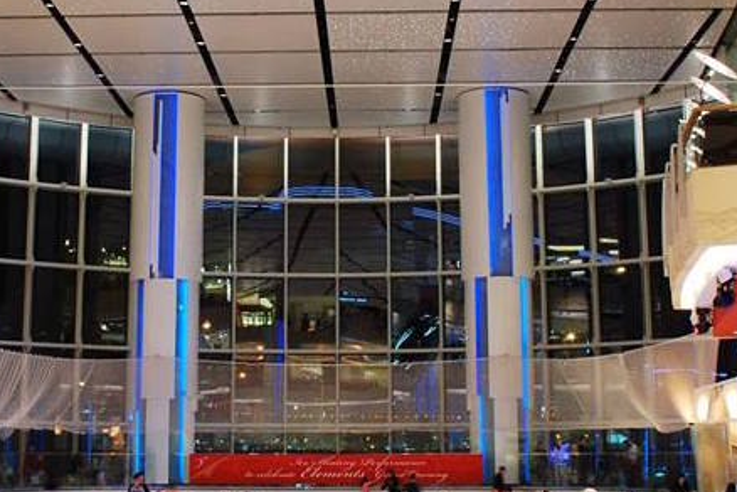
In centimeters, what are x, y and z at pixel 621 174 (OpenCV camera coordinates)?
(654, -185, 3797)

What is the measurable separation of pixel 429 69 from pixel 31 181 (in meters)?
11.8

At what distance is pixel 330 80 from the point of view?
3201 centimetres

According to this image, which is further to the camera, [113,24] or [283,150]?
[283,150]

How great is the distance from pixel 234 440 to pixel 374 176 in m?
9.82

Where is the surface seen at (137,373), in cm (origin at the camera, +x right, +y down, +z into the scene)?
(-512, 281, 3252)

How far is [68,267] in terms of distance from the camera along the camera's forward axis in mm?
37328

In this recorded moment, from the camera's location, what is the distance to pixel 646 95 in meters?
34.5

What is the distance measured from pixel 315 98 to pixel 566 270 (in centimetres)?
842

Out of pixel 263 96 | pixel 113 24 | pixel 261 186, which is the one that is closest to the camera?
pixel 113 24

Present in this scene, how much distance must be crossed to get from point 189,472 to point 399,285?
891cm

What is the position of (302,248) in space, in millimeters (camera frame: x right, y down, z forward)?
(-1793, 64, 39523)

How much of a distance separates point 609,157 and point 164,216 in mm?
11942

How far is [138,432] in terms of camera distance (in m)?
32.6

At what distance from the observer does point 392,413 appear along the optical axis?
32.7 meters

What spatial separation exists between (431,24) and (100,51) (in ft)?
22.9

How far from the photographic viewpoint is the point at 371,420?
32.8 m

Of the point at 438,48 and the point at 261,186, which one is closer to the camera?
the point at 438,48

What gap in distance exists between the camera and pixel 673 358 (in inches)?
1122

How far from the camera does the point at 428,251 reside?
3922cm

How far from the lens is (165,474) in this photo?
32.6 m

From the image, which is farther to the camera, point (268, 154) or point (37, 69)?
point (268, 154)

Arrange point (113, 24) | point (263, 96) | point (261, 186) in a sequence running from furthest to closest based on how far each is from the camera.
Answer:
point (261, 186), point (263, 96), point (113, 24)
